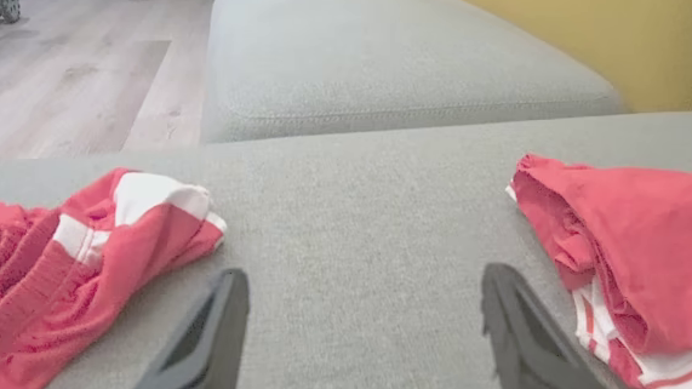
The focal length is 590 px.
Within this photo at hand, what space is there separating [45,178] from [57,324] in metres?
0.248

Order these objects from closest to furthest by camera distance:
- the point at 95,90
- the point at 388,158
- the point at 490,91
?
1. the point at 388,158
2. the point at 490,91
3. the point at 95,90

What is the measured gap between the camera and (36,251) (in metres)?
0.313

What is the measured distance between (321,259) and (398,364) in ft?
0.303

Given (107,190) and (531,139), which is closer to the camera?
(107,190)

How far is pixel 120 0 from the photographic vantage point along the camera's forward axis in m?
3.398

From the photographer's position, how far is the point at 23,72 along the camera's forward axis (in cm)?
211.5

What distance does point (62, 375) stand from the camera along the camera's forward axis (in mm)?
276

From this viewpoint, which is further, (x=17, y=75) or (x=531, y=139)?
(x=17, y=75)

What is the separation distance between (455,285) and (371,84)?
0.481m

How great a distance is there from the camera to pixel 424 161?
1.558 ft

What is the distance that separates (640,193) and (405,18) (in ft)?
2.502

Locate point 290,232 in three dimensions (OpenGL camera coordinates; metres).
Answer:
(-0.035, -0.024, -0.378)

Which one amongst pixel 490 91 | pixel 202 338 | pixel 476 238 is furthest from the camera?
pixel 490 91

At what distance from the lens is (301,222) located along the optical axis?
389 mm

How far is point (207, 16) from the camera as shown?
298.9 centimetres

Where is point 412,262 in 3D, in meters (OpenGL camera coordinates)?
(0.039, -0.040, -0.345)

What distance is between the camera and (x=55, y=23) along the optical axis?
2.865 metres

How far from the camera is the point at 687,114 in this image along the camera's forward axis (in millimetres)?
587

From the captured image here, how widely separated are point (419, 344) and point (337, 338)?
41 mm

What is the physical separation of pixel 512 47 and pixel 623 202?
2.059 feet

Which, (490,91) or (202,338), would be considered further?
(490,91)

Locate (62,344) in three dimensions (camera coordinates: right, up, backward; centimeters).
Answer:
(-13.2, -7.0, -27.4)
